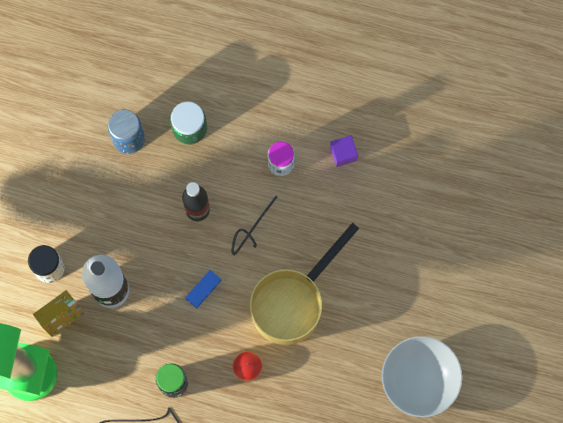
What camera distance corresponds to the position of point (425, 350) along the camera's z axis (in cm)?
397.1

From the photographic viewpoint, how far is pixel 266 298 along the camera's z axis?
158.03 inches

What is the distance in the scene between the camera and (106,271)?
3.75 meters

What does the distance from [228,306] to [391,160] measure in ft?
1.76

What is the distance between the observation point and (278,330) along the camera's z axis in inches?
157.41

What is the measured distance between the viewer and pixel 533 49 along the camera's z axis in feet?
13.61

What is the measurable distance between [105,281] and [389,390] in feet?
2.39

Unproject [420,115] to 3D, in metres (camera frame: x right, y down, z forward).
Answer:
(0.345, -0.238, 4.113)

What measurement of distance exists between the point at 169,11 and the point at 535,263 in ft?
3.62

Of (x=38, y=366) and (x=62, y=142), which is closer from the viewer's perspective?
(x=38, y=366)

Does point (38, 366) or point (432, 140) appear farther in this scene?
point (432, 140)

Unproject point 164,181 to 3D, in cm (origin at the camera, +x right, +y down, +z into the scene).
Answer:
(-28.6, -7.2, 407.8)

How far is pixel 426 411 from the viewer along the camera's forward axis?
3.93 meters

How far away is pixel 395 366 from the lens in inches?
156.15

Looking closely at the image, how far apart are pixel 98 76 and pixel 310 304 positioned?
2.550ft

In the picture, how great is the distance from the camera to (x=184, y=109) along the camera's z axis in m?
4.01
